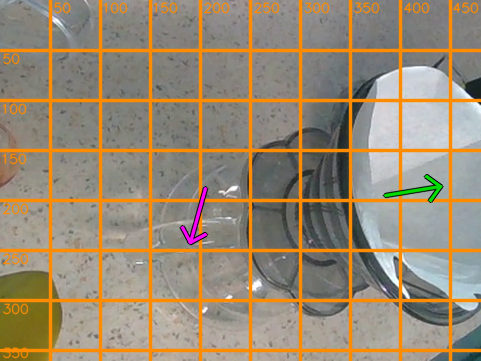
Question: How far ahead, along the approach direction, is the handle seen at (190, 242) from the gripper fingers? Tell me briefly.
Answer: Looks like 177 mm.

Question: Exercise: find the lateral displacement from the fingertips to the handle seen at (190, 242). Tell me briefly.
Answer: Probably 69 mm left.

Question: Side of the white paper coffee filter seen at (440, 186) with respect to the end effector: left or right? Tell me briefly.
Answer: Right, I think.

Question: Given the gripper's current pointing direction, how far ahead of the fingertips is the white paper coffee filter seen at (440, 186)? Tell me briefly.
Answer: I'd say 114 mm.

